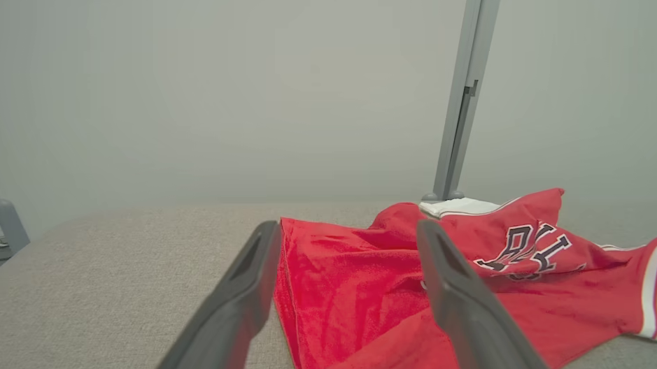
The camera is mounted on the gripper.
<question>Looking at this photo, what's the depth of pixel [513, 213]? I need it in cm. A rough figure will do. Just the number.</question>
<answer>36</answer>
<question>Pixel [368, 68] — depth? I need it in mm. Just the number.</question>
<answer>704</answer>
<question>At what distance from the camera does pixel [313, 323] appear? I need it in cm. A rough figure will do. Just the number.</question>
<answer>27</answer>
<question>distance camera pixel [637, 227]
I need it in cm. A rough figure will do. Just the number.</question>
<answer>44</answer>
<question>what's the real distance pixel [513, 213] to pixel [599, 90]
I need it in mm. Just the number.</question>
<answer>617</answer>
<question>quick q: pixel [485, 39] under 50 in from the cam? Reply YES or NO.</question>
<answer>YES</answer>
